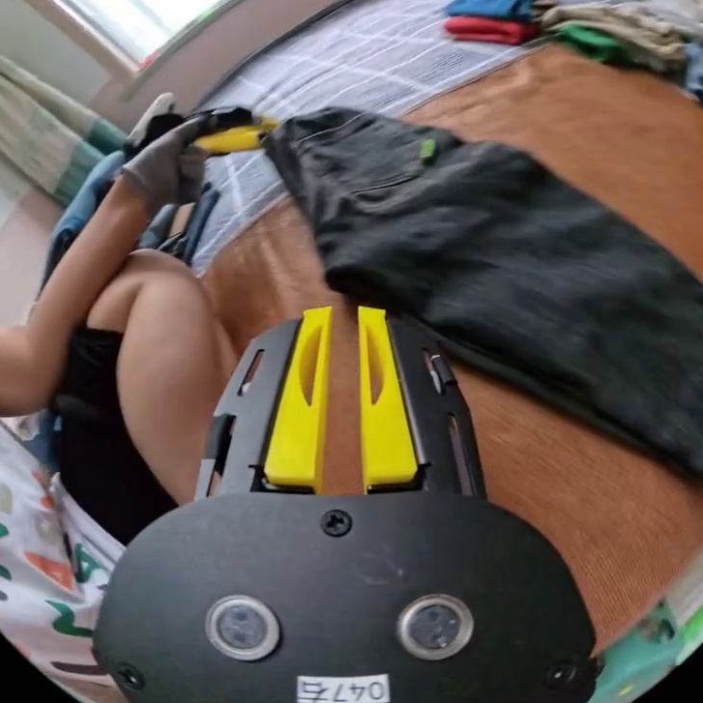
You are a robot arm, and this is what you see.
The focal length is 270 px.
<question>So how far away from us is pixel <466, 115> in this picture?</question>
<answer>28.5 centimetres</answer>
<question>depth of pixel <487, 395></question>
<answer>20.4 centimetres</answer>
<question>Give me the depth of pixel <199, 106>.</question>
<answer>102.3 centimetres</answer>
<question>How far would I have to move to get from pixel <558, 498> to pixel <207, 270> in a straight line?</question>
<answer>53.7 centimetres</answer>
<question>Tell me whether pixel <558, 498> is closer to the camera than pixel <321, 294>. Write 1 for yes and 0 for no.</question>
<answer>1</answer>
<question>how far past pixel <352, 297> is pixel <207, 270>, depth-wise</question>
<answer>13.0 centimetres</answer>
